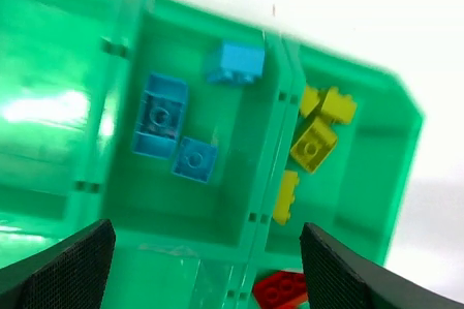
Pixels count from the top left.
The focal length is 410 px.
Q: With pixel x growing to the right, is the blue lego at 159,120's x-coordinate smaller or larger than the gripper's in the camera image?
A: smaller
Q: If you read the photo like a line of English text, does the blue lego at 159,120 come before or after the middle?
A: before
